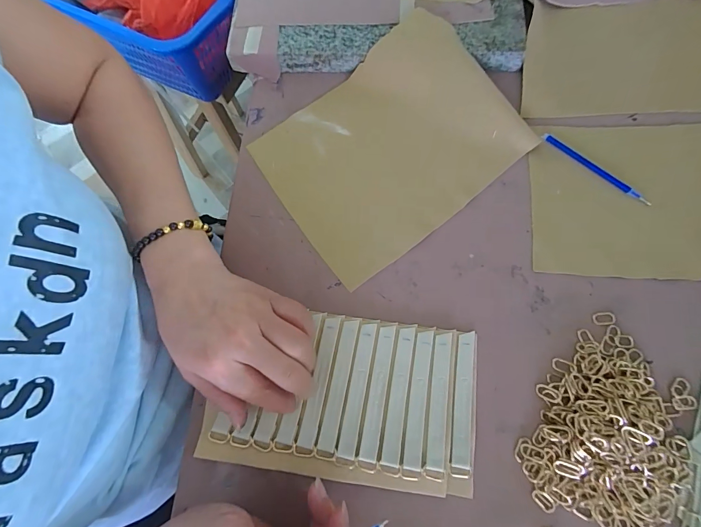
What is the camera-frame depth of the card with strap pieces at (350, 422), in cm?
27.0
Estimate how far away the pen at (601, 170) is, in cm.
31.5
